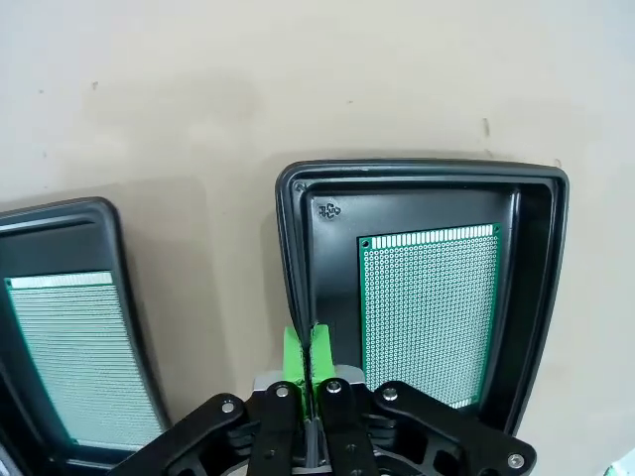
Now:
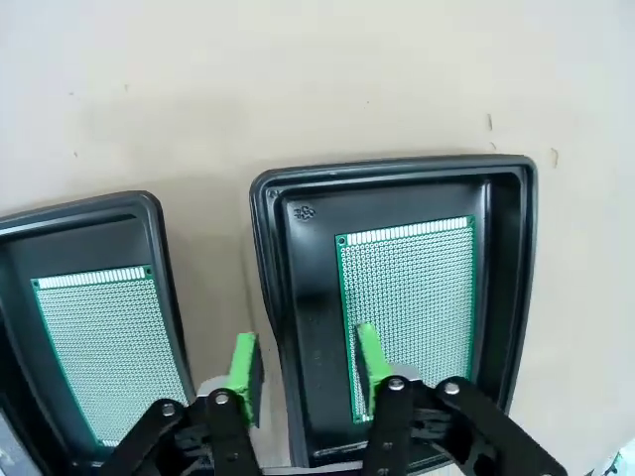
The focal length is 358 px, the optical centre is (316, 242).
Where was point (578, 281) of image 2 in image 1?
[576, 298]
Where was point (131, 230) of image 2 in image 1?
[93, 235]
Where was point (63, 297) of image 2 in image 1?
[34, 297]
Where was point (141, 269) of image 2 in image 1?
[105, 274]
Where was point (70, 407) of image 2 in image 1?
[45, 405]
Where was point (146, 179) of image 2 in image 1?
[112, 182]
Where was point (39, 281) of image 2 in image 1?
[11, 280]
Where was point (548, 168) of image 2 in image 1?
hidden
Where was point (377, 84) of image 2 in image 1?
[360, 82]
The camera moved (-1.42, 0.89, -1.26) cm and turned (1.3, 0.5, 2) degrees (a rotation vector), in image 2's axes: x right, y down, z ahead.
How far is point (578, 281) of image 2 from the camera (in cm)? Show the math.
Same point in image 1: (576, 298)
Lens distortion: too large to triangulate
Depth: about 21.5 cm
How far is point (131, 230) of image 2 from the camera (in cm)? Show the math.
Same point in image 1: (93, 235)
Lens distortion: too large to triangulate
Depth: about 15.6 cm
